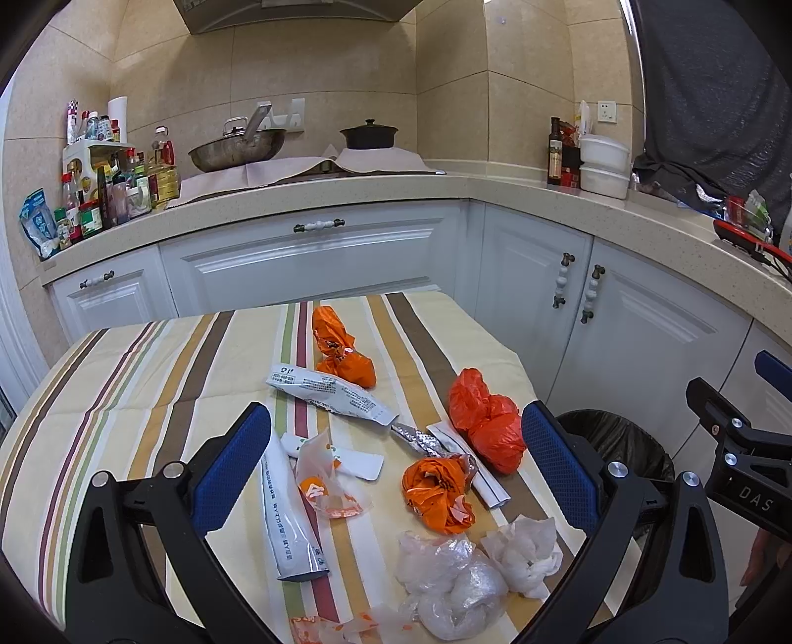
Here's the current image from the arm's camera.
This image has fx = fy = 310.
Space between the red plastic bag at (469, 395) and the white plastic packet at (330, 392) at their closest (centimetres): 4.7
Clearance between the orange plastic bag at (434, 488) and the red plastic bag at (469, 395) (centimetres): 3.9
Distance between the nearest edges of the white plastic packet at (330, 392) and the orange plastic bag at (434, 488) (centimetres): 6.2
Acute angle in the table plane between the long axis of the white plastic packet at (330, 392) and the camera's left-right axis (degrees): 22
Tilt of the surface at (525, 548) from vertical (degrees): 78
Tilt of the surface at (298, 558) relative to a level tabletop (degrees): 5
